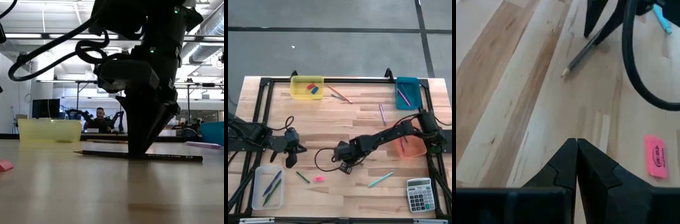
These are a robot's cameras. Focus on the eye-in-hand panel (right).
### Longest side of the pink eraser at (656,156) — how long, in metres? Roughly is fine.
Roughly 0.05 m.

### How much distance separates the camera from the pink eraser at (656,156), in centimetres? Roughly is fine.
Roughly 23 cm.

